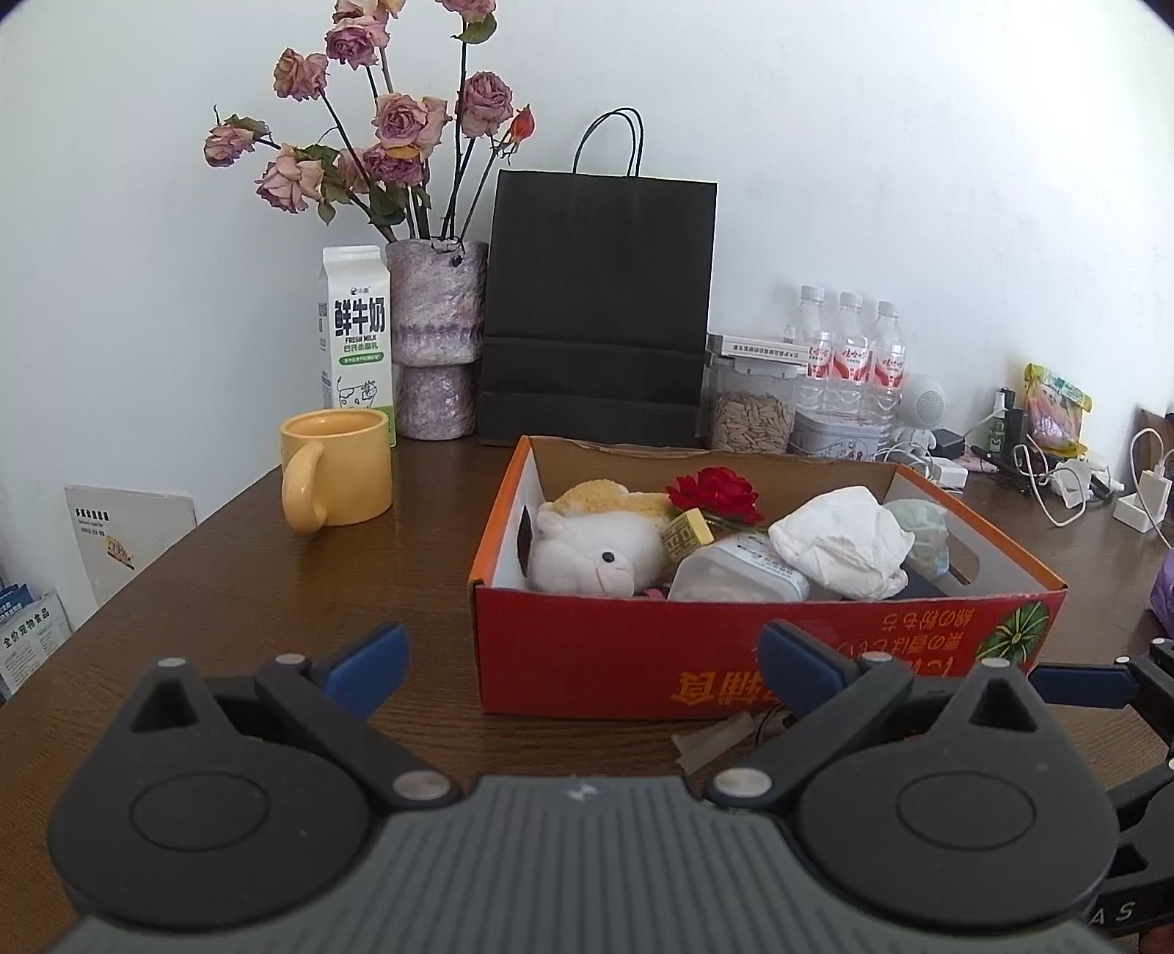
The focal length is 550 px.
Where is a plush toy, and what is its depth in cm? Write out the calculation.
Pixel: (593, 555)
Edge pixels: (531, 546), (666, 559)
Apparent size = sqrt((666 - 531)^2 + (559 - 546)^2) = 136 px
True size: about 7.5 cm
Depth = focal length * true size / apparent size = 550 * 7.5 / 136 = 30.3 cm
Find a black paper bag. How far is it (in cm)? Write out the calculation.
Pixel: (596, 282)
Edge pixels: (485, 303), (706, 319)
Apparent size = sqrt((706 - 485)^2 + (319 - 303)^2) = 222 px
True size: about 25.1 cm
Depth = focal length * true size / apparent size = 550 * 25.1 / 222 = 62.2 cm
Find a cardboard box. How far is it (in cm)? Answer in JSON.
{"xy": [572, 657], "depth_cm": 22.2}
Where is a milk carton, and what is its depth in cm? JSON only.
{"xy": [356, 282], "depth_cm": 52.5}
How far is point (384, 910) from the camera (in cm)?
3.7
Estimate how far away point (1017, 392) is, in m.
0.719
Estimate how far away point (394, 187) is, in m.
0.520
